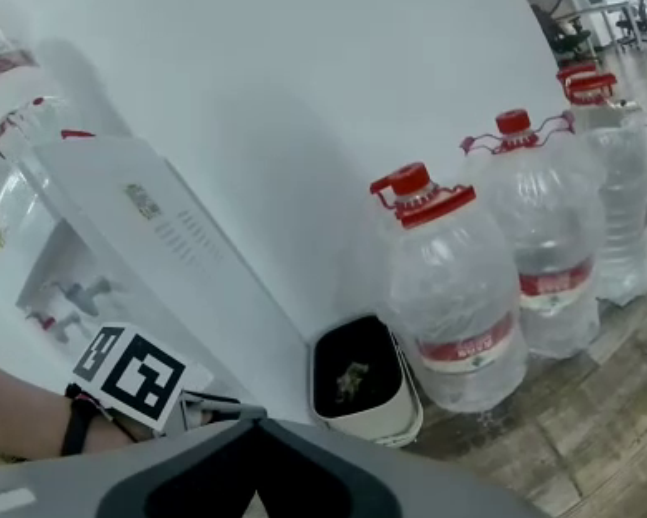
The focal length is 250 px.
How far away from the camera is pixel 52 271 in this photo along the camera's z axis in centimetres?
21.3

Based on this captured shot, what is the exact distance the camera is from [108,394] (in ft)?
0.385

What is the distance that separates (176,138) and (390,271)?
47.8 cm

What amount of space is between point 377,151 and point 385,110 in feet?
0.285

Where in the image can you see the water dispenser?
(279, 75)

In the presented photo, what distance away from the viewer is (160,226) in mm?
322

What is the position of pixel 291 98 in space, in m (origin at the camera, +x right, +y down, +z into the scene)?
(-0.050, -0.314, 0.459)

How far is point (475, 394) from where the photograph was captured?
0.468 metres

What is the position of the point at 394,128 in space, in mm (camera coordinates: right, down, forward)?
(152, -268, 511)

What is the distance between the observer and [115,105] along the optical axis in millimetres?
381

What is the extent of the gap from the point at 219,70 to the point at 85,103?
0.271 meters

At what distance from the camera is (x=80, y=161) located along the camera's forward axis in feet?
0.724

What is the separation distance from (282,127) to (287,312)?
1.392ft

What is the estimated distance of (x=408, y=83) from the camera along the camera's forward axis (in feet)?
1.588

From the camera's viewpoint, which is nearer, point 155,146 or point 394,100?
point 155,146

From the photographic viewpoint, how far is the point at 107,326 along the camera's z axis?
0.160 meters

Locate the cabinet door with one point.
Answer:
(146, 234)

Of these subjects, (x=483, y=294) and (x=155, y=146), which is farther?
(x=155, y=146)

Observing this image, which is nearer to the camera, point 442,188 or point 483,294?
point 483,294
